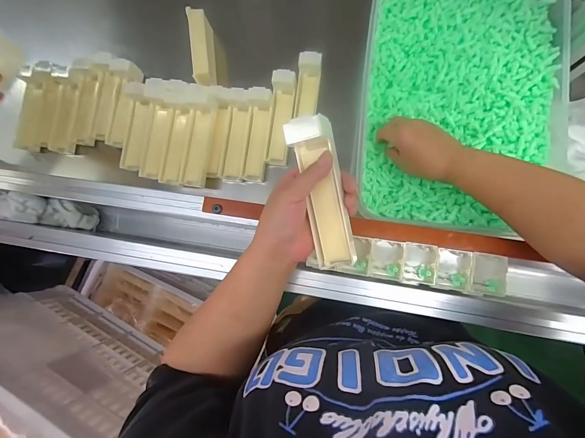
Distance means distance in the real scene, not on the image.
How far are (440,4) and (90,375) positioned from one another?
75.1cm

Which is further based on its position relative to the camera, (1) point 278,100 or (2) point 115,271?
(2) point 115,271

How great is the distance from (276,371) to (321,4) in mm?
2289

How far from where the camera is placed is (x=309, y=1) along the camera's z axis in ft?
6.515

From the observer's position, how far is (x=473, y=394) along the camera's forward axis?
21.8 centimetres

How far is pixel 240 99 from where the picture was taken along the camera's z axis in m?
0.502

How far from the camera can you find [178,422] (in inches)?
9.01

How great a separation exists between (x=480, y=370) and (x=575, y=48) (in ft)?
1.333

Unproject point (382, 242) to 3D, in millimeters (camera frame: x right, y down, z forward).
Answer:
(100, 26, 353)

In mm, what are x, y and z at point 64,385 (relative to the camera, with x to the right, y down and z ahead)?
(-330, 241, 459)

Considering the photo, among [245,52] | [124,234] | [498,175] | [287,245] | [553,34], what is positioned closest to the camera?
[287,245]

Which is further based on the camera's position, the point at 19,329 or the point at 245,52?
the point at 245,52

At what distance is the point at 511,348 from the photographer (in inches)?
16.10

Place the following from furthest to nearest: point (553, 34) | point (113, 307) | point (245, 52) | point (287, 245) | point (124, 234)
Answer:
1. point (245, 52)
2. point (113, 307)
3. point (124, 234)
4. point (553, 34)
5. point (287, 245)

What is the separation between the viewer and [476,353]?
0.825 ft

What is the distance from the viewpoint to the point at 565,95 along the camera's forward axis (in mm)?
392

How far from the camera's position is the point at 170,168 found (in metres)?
0.507

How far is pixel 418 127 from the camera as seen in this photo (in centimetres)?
40.3

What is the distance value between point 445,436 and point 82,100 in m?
0.696

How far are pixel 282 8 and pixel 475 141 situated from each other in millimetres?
2009

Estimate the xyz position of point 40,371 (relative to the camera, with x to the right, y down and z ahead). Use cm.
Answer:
(-35.3, 21.3, 44.5)

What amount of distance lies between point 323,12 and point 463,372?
2.286 metres
